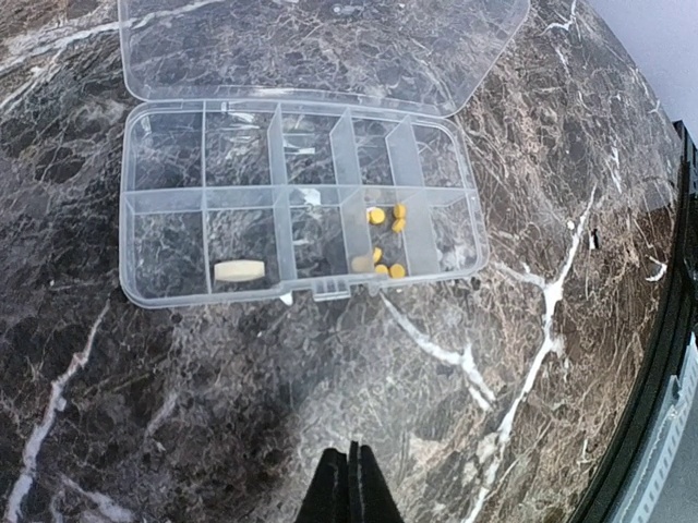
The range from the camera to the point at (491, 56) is 19.5 cm.
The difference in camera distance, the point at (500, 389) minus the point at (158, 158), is 3.1 cm.
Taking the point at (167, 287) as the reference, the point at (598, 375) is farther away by 6.6 cm.
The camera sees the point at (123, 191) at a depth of 9.8 cm.
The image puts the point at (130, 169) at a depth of 10.5 cm.
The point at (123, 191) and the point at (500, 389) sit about 16.4 cm from each other.
